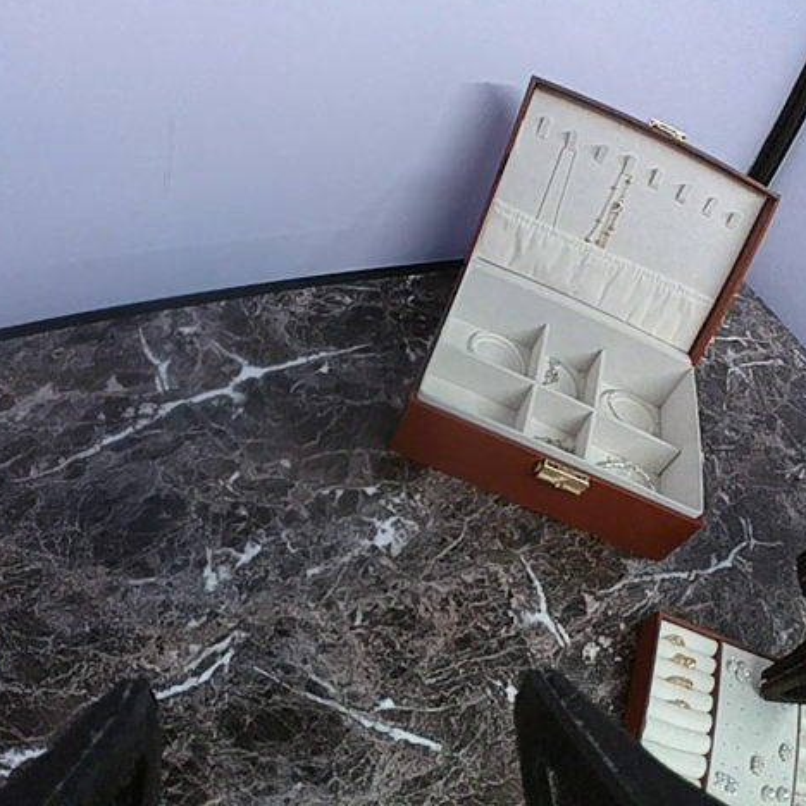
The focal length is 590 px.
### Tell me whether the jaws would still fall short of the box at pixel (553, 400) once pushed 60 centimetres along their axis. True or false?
False

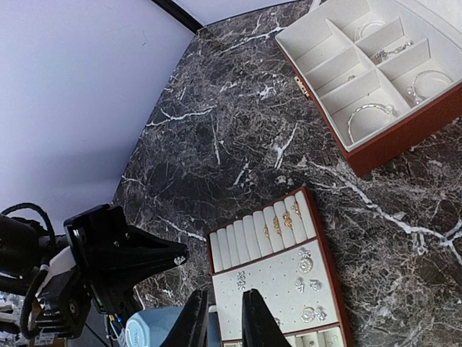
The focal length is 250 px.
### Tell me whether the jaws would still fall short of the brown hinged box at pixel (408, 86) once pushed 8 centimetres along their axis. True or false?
True

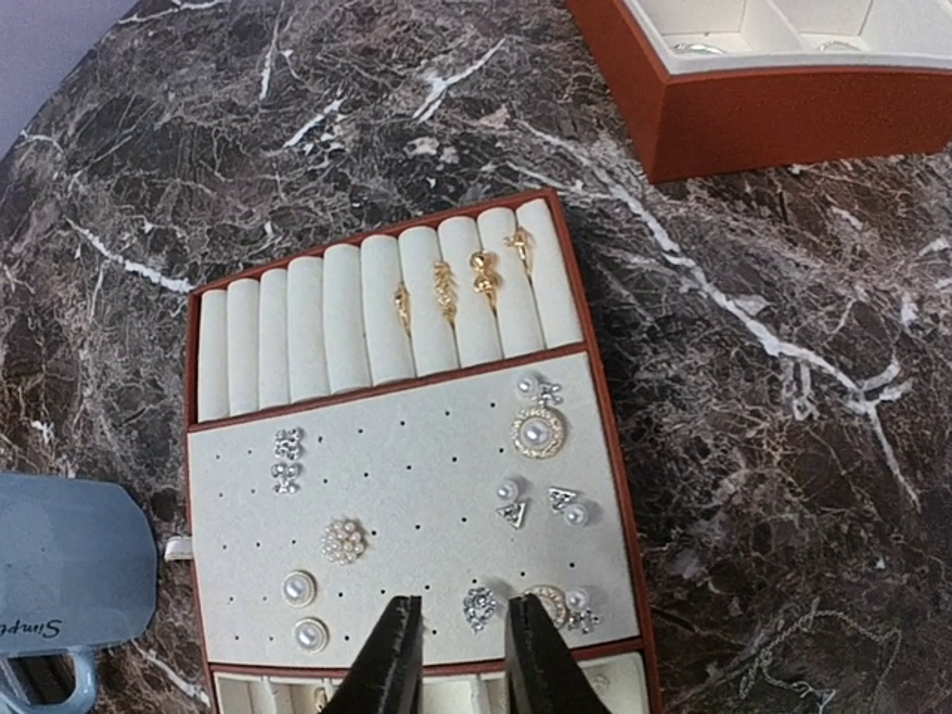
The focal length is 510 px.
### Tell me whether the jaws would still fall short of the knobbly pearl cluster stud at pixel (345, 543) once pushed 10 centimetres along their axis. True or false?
False

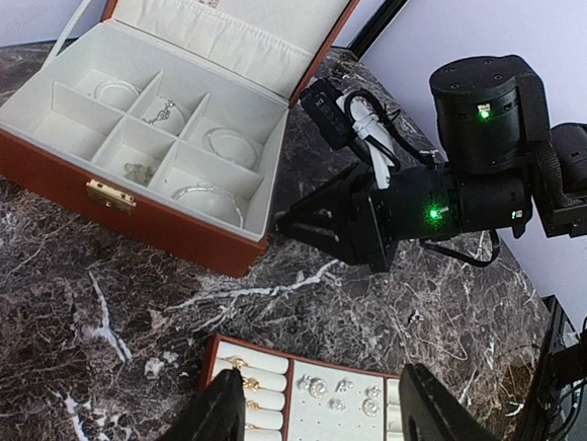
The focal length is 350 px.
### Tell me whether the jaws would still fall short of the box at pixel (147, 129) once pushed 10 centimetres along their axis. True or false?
True

